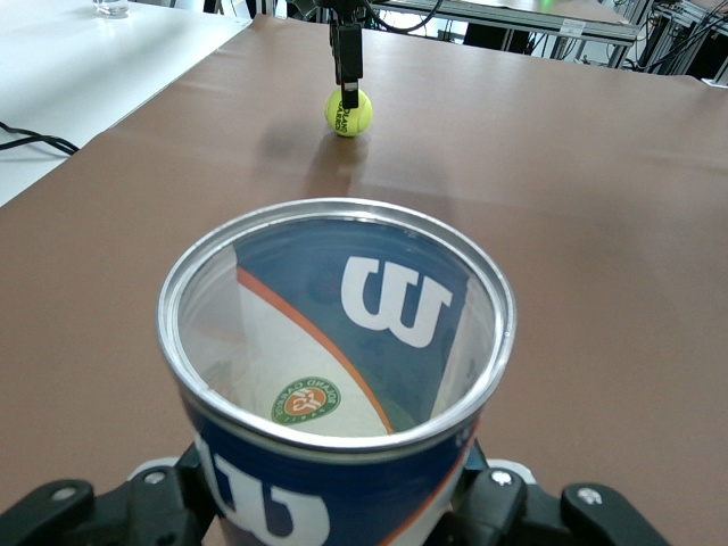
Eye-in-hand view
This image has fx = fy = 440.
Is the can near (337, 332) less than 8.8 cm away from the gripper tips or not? yep
